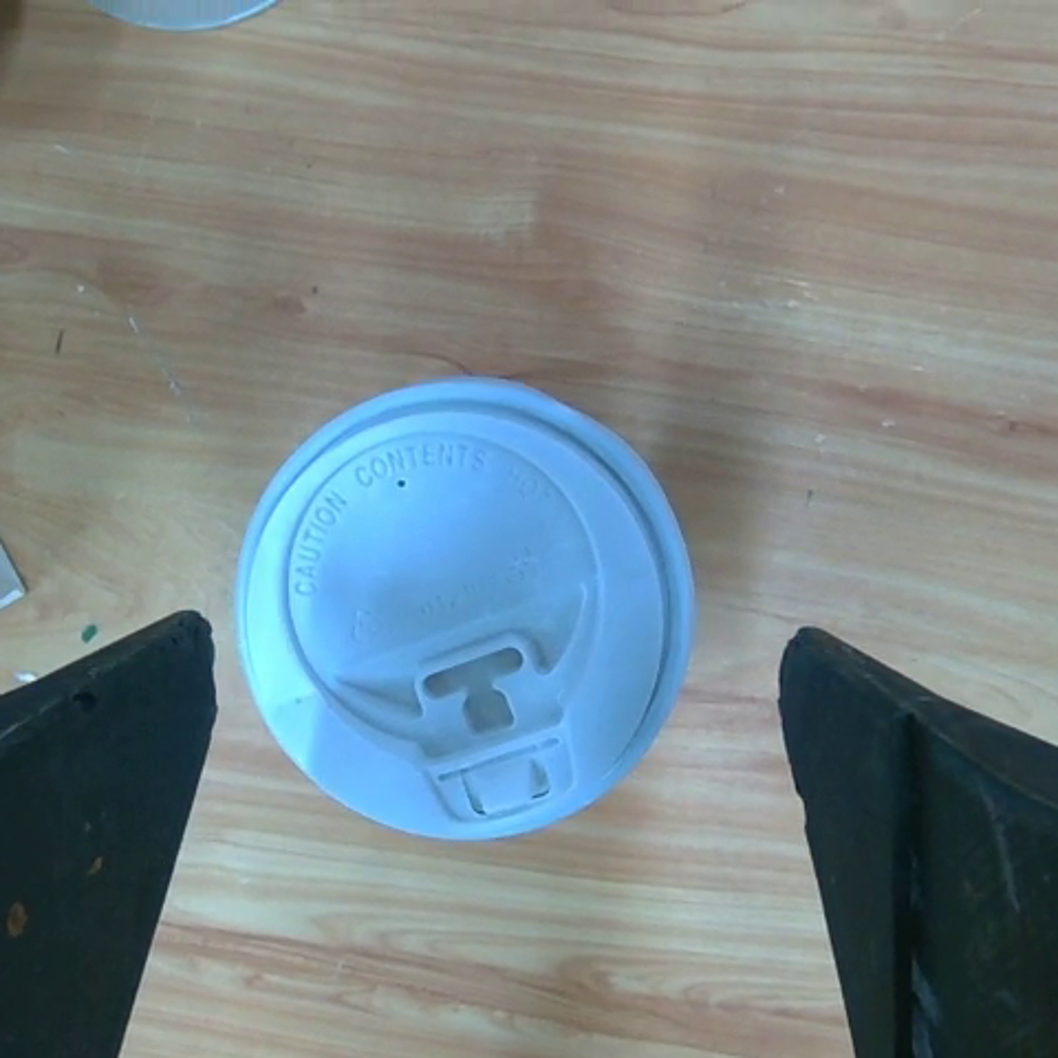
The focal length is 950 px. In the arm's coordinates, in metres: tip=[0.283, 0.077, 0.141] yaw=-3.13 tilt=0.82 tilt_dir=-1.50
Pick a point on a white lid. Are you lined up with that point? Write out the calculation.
White lid: pixel (468, 611)
Going straight down, the gripper lands at: (495, 636)
Error right in the image ~ -0.005 m
Error up in the image ~ 0.004 m
Image right, in the arm's axes = (cos(yaw), sin(yaw)) = (cos(-3.13), sin(-3.13)) = (-1.000, -0.012)
Image up, in the arm's axes = (-sin(yaw), cos(yaw)) = (0.012, -1.000)
Move = error right * image right + error up * image up = -0.005 * (-1.000, -0.012) + 0.004 * (0.012, -1.000) = (0.005, -0.004) m
New position = tip + move = (0.283, 0.077) + (0.005, -0.004) = (0.288, 0.073) m
Length of the move = sqrt(0.005**2 + (-0.004)**2) = 0.006 m
Lined up (within 0.02 m)? 0.006 < 0.02, so yes
